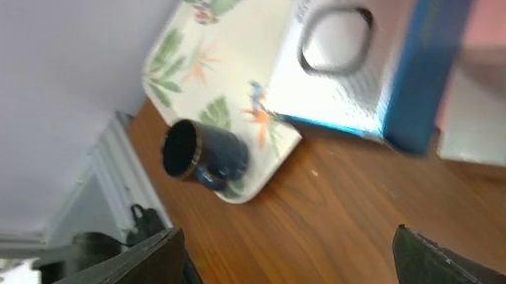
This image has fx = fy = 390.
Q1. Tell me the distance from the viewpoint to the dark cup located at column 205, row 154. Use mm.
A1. approximately 385 mm

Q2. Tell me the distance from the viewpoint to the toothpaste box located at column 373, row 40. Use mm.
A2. approximately 118 mm

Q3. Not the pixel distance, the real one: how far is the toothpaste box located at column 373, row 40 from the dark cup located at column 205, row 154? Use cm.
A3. approximately 28.9 cm

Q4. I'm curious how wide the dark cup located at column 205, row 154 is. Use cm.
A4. approximately 6.1 cm

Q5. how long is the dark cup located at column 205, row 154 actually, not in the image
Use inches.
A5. approximately 3.6 in

